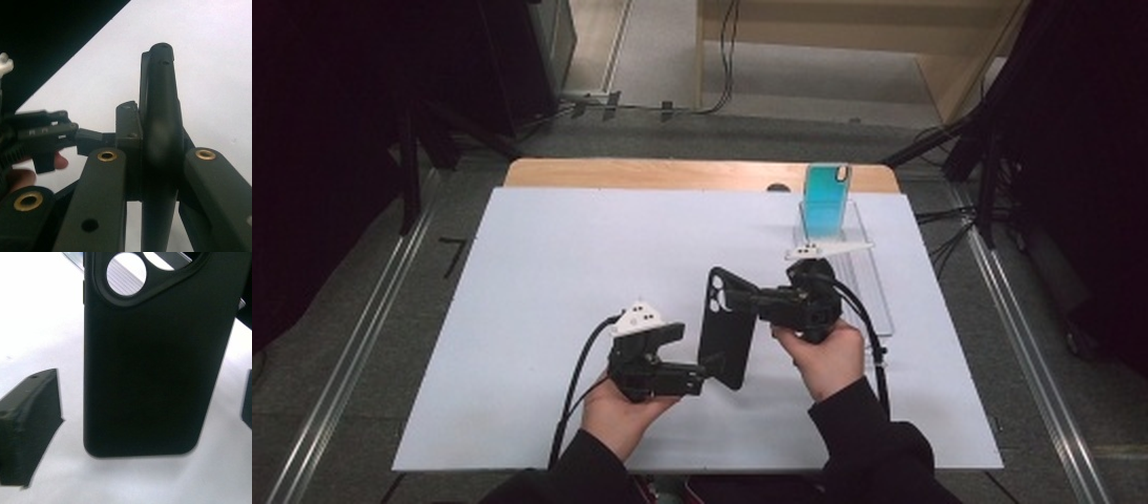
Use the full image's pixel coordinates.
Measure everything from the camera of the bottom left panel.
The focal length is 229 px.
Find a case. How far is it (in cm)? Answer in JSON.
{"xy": [152, 357], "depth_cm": 11.8}
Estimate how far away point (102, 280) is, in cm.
9.7
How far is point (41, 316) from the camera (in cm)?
24.5
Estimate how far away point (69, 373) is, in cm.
21.4
